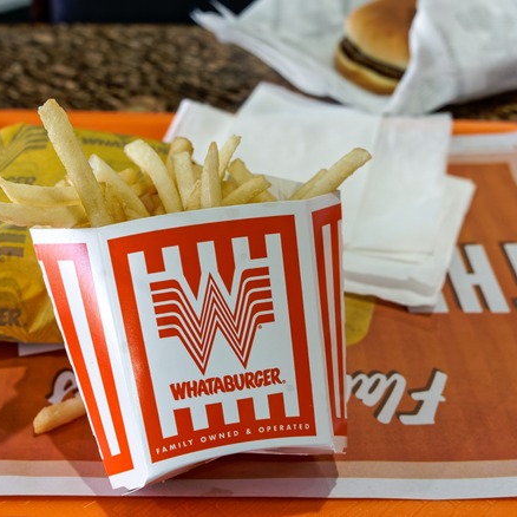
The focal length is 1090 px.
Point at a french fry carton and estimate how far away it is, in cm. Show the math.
Pixel: (203, 333)
Opposite edges: (64, 338), (342, 328)
Size in the image = sqrt((342 - 64)^2 + (338 - 328)^2) = 278 px
Actual size: about 10.2 cm
Depth = focal length * actual size / size in the image = 1090 * 10.2 / 278 = 40.0 cm
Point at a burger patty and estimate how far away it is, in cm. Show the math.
Pixel: (370, 61)
Opposite edges: (340, 45), (400, 78)
Size in the image = sqrt((400 - 340)^2 + (78 - 45)^2) = 68 px
Actual size: about 4.2 cm
Depth = focal length * actual size / size in the image = 1090 * 4.2 / 68 = 67.3 cm
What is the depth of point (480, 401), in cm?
46.0
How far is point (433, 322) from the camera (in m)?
0.503
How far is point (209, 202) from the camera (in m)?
0.398
